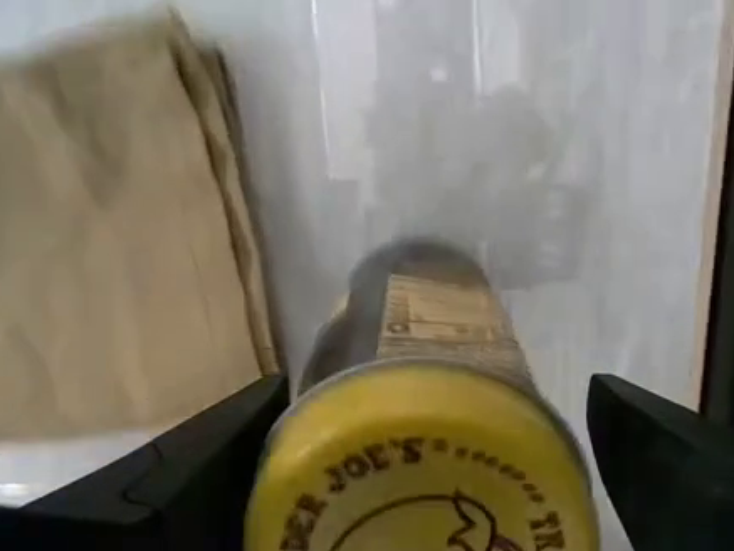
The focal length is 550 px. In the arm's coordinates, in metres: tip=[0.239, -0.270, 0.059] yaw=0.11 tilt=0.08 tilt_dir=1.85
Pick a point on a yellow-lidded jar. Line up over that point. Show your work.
Yellow-lidded jar: at (425, 506)
Spot straight below the gripper: (445, 402)
Gap right in the image ≈ -0.006 m
Gap up in the image ≈ 0.005 m (measured parallel to the ground, though from here the point appears below the landing spot)
Image right, in the arm's axes = (cos(yaw), sin(yaw)) = (cos(0.11), sin(0.11)) = (0.994, 0.110)
Image up, in the arm's axes = (-sin(yaw), cos(yaw)) = (-0.110, 0.994)
Move = gap right · image right + gap up · image up = -0.006 · (0.994, 0.110) + 0.005 · (-0.110, 0.994) = (-0.007, 0.004) m
Goal = tip + move = (0.239, -0.270) + (-0.007, 0.004) = (0.232, -0.266) m
Length of the move = √((-0.007)² + 0.004²) = 0.008 m
Already lined up (within 0.02 m)? 0.008 < 0.02, so yes
